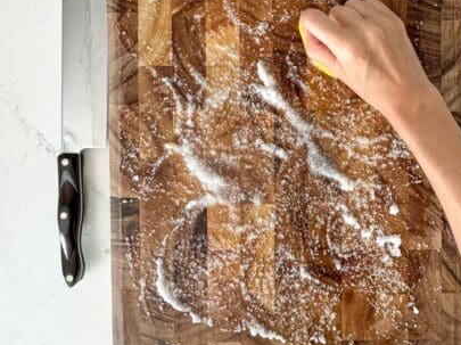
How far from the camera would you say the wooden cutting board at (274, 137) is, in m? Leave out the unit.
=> 1.056
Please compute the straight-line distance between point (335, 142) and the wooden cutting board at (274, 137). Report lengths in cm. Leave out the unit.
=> 6.4
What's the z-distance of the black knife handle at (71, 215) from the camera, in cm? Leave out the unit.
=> 106.3
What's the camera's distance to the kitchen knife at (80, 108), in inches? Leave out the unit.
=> 41.5
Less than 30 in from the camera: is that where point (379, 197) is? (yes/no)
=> no
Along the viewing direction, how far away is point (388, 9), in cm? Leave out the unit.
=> 103.7
